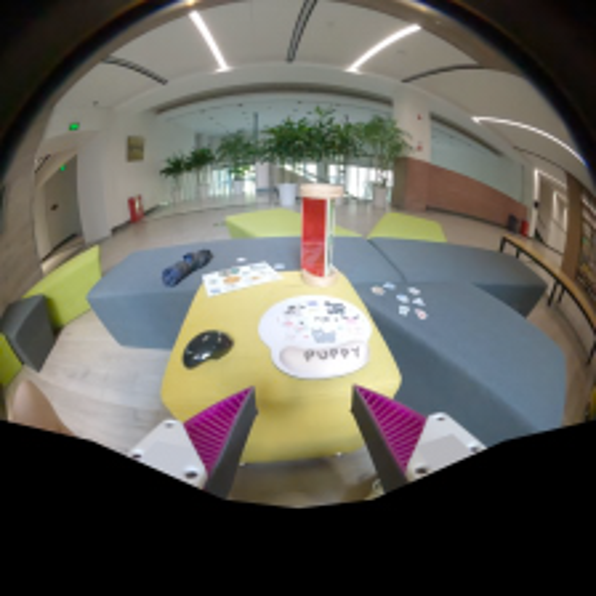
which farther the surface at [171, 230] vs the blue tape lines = No blue tape lines in this image
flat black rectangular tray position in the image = Not found
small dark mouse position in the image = [206, 349]
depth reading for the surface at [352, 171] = 4.6 metres
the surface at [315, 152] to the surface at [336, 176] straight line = 1.3 metres
